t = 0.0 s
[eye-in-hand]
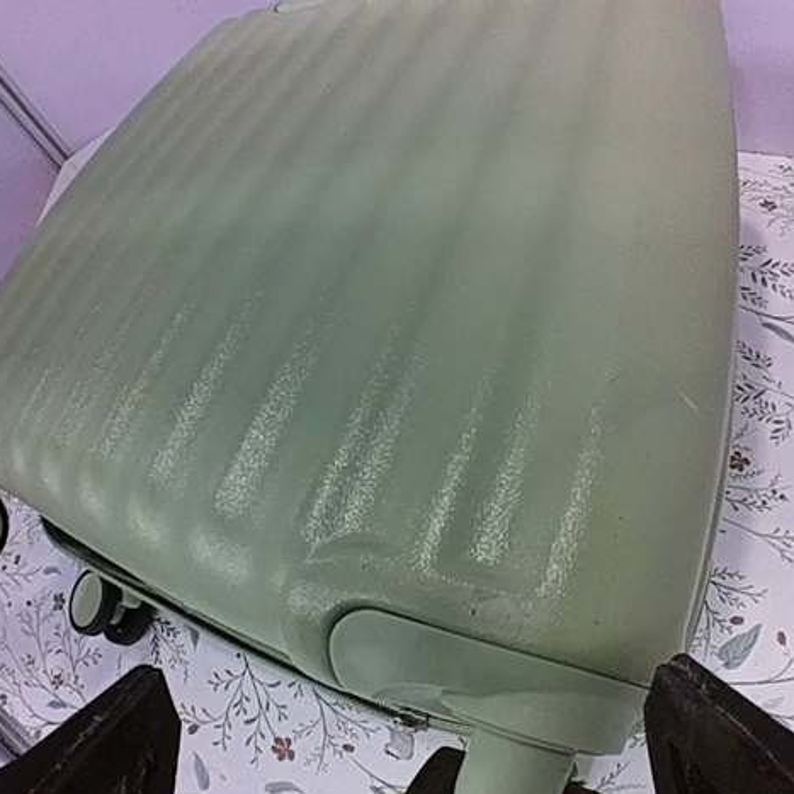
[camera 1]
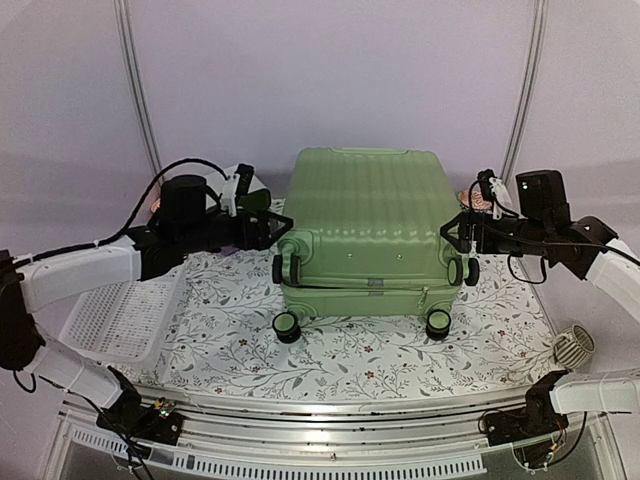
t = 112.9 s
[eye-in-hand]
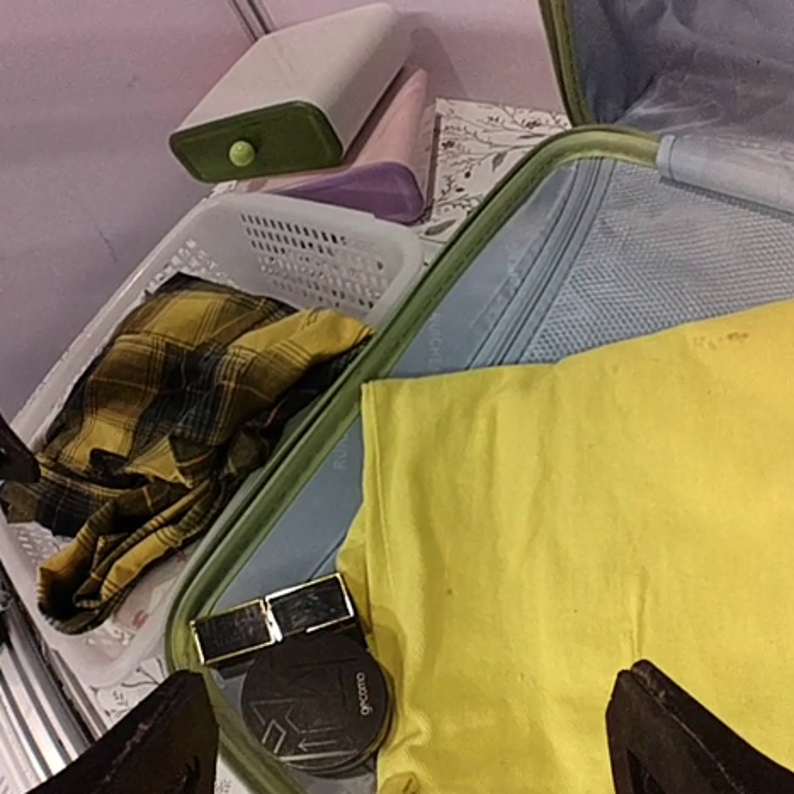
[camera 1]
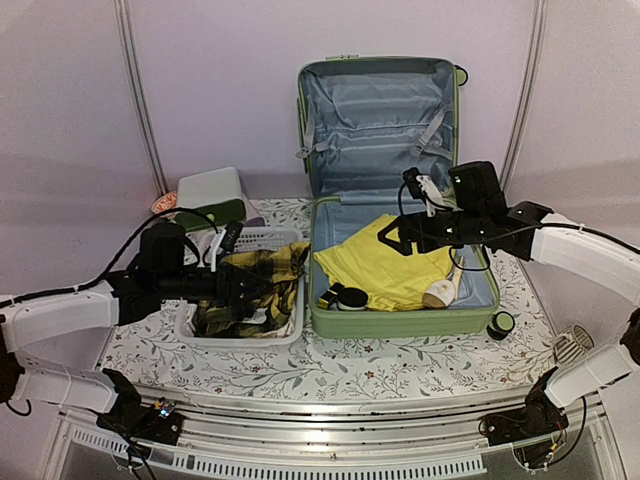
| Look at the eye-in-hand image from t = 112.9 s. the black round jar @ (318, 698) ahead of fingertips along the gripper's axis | 8.3 centimeters |
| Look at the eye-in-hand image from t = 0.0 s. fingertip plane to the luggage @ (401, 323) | 8.9 centimeters |
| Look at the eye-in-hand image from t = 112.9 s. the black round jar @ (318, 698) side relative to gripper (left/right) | Left |
